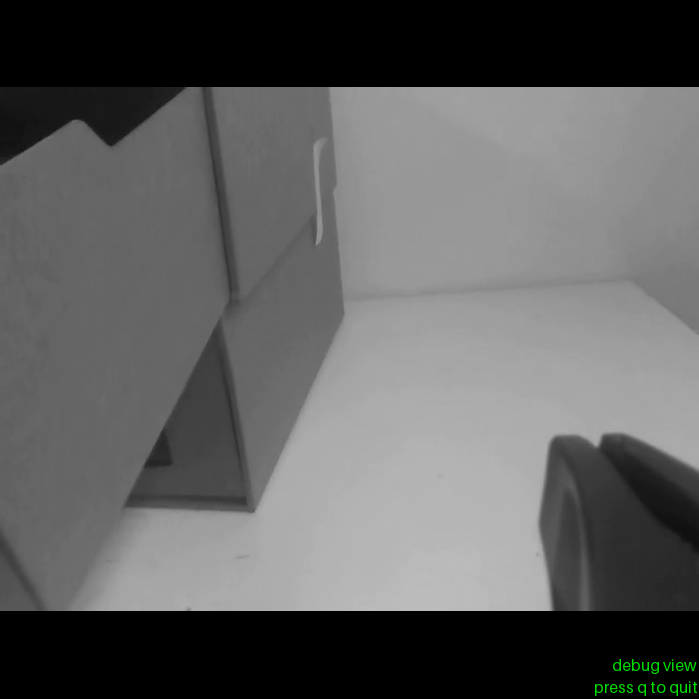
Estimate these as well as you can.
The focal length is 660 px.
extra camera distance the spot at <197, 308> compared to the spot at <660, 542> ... 25.4 cm
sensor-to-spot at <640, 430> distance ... 46.4 cm
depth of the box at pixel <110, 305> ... 24.7 cm
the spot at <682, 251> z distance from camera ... 72.6 cm
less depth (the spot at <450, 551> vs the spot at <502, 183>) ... the spot at <450, 551>
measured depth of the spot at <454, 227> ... 72.0 cm
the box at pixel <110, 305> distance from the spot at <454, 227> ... 53.2 cm
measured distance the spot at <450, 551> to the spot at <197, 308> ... 19.4 cm
